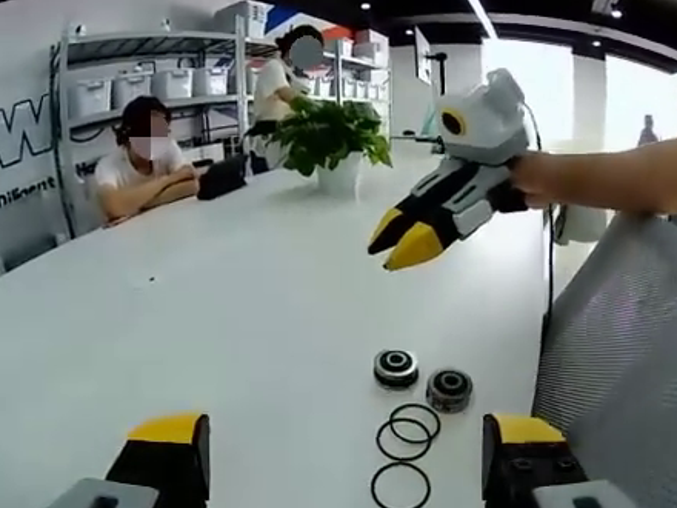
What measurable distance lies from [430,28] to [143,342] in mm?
6100

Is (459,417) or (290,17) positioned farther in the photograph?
(290,17)

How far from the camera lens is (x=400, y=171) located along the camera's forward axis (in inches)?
52.86

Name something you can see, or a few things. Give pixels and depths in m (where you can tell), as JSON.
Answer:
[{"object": "wheels", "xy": [396, 368], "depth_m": 0.287}, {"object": "rings", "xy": [400, 485]}]

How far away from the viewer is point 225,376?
309mm

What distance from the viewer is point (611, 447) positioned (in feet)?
0.453

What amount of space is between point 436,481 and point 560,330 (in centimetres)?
23.9

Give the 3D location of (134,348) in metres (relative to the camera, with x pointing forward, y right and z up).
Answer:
(0.344, -0.262, -0.116)

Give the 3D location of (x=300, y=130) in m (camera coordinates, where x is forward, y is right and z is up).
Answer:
(0.898, -0.113, 0.361)

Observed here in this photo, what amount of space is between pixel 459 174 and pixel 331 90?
3778 mm

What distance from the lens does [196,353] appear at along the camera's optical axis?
0.341 metres

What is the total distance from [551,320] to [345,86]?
4116mm

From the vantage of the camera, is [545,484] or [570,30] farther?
[570,30]

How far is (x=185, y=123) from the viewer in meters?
2.639

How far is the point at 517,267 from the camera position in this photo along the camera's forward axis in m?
0.499

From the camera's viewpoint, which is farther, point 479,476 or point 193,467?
point 479,476

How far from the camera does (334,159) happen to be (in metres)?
0.925

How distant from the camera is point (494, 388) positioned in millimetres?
269
